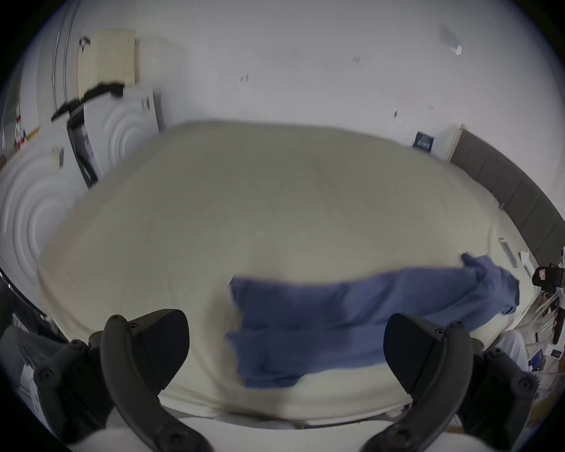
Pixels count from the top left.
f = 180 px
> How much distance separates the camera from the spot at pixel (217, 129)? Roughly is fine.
783 mm
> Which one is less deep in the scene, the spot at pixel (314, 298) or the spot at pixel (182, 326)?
the spot at pixel (182, 326)
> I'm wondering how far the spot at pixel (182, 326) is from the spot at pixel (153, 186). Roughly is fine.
486 mm
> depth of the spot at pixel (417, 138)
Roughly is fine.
942 mm
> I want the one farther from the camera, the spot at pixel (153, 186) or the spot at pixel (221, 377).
the spot at pixel (153, 186)
